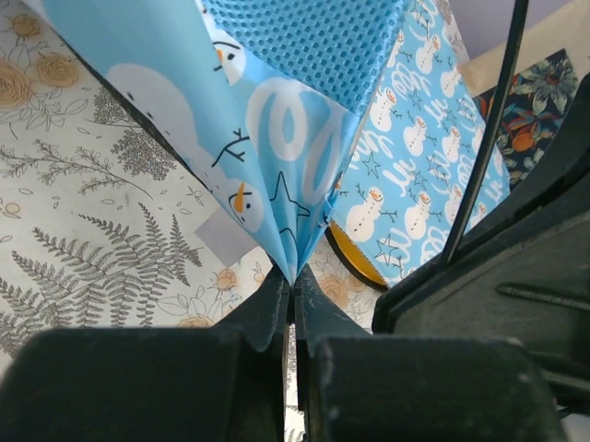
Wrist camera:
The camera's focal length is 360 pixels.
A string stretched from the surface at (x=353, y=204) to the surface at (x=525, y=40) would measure 42 centimeters.
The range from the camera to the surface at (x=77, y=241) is 26 centimeters.
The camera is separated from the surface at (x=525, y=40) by 52 centimeters.
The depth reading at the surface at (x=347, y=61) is 12 centimeters.
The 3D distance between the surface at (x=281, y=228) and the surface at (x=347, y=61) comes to 6 centimeters.
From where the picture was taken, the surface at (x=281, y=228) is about 11 centimeters away.
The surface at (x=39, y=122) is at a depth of 26 centimeters.
